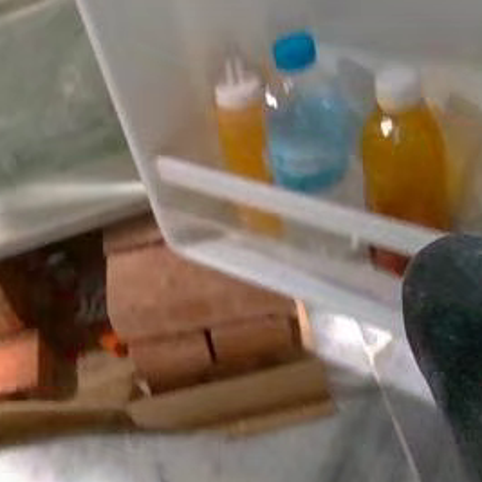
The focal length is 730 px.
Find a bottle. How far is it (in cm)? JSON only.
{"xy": [403, 147], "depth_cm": 48.8}
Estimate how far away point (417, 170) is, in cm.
49.3
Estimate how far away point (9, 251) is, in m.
0.878
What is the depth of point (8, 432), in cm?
95.1
